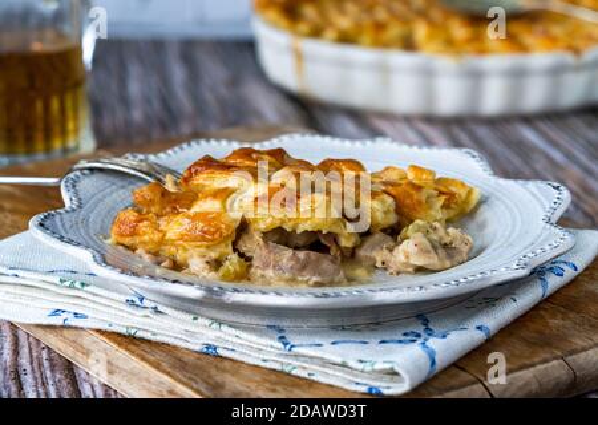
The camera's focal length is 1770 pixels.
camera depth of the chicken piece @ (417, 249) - 73cm
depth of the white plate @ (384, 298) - 68cm
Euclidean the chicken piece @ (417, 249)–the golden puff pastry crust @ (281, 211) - 6cm
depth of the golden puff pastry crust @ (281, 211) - 72cm
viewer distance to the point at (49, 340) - 73cm
